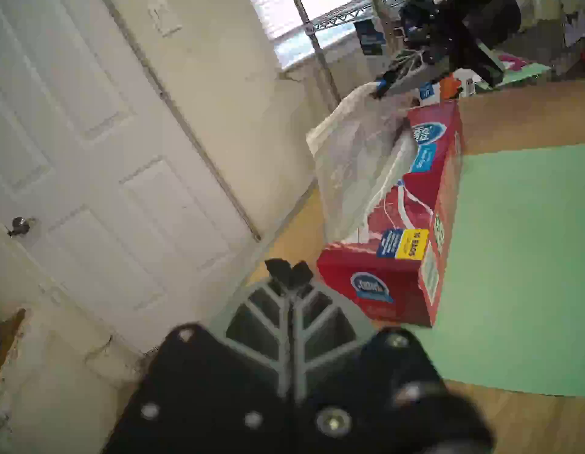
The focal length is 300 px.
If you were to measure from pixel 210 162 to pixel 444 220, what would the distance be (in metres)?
1.01

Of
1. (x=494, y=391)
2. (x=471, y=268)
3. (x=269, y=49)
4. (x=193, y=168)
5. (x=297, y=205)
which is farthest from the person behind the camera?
(x=193, y=168)

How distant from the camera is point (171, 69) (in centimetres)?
91.2

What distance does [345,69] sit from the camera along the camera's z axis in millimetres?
1087

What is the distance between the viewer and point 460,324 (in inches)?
8.10

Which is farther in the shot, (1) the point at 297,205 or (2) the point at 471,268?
(1) the point at 297,205

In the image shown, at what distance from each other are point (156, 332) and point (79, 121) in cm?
100.3

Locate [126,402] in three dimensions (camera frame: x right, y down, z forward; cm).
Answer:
(-77.9, 84.0, 130.3)

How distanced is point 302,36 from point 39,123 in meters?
1.02

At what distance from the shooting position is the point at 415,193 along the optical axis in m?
0.23

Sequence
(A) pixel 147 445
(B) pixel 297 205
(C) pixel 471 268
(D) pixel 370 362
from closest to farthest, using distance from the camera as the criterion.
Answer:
(A) pixel 147 445
(D) pixel 370 362
(C) pixel 471 268
(B) pixel 297 205

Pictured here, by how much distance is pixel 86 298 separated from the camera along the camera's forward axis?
47.51 inches

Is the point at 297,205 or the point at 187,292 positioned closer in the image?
the point at 297,205

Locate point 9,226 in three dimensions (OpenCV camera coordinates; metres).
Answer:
(-1.089, 0.018, 0.964)

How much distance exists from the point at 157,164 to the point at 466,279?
109.5cm

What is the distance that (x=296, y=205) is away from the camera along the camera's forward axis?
1.382 ft

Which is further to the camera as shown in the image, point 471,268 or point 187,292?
point 187,292

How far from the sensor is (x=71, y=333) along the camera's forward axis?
3.956ft

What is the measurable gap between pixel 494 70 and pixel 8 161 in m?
1.37

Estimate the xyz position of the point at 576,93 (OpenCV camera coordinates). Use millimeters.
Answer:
(417, -187, 339)

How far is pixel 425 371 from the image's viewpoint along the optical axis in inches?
2.61

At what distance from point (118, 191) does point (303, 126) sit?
0.76 m

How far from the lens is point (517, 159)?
30.4cm
